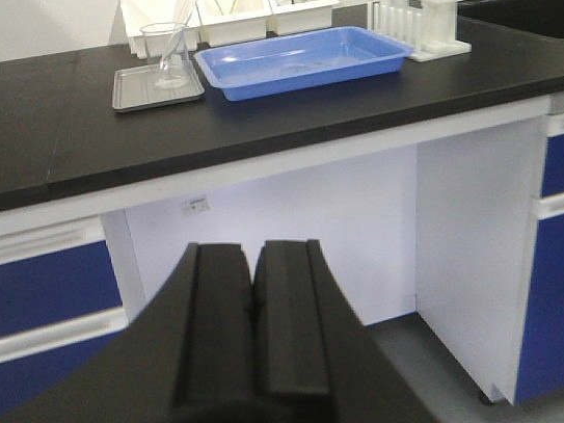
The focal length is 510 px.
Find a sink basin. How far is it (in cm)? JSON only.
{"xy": [558, 12], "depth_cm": 129.4}
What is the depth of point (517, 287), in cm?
92.5
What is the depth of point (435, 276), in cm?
120.6
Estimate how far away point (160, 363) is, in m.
0.08
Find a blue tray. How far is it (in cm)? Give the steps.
Location: (248, 70)
Opposite edges: (206, 77), (400, 43)
Apparent size = √((400 − 206)² + (77 − 43)²) = 197 px
True size ≈ 32.4 cm
Depth = focal length × true size ÷ apparent size = 510 × 32.4 ÷ 197 = 83.9 cm
